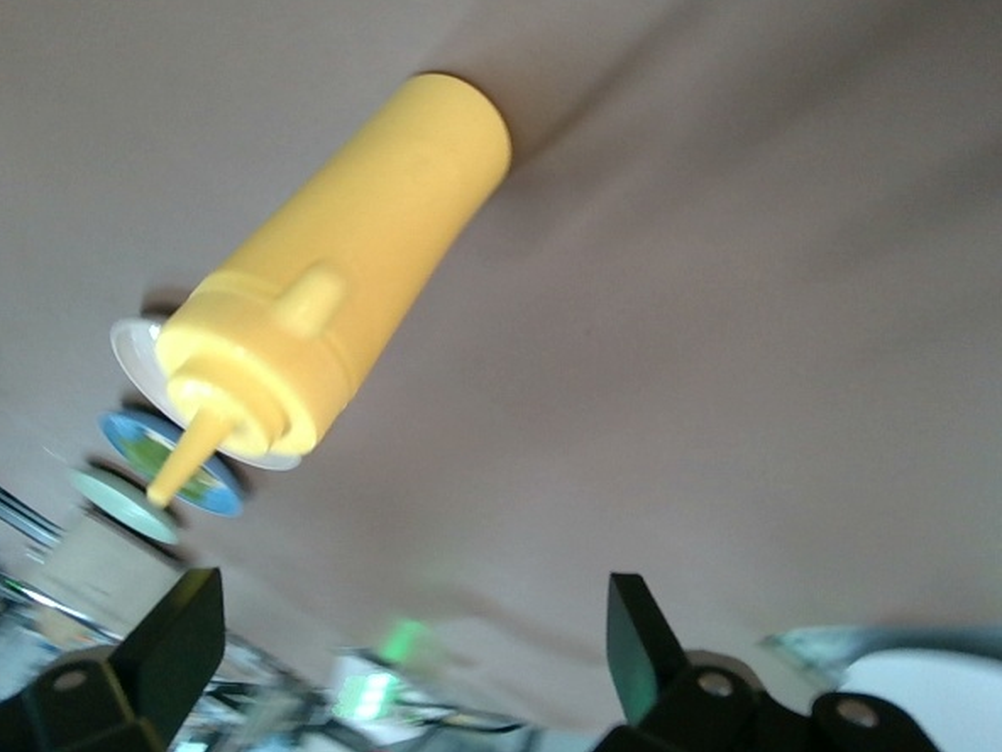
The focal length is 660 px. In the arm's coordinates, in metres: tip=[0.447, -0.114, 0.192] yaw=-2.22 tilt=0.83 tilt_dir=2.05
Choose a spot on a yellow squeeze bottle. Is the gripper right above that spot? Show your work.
Yellow squeeze bottle: at (275, 342)
Spot straight below the gripper: (626, 176)
Offset right in the picture ≈ -0.066 m
Offset up in the picture ≈ 0.021 m, ignoring height (the point only appears below the landing spot because of the viewpoint)
Picture right, in the arm's axes = (cos(yaw), sin(yaw)) = (cos(-2.22), sin(-2.22)) = (-0.605, -0.797)
Picture up, in the arm's axes = (-sin(yaw), cos(yaw)) = (0.797, -0.605)
Move = offset right × picture right + offset up × picture up = -0.066 × (-0.605, -0.797) + 0.021 × (0.797, -0.605) = (0.057, 0.040) m
Target = tip + move = (0.447, -0.114) + (0.057, 0.040) = (0.504, -0.074) m
Distance to move = √(0.057² + 0.040²) = 0.070 m
Lined up (within 0.02 m)? 0.070 ≥ 0.02, so no
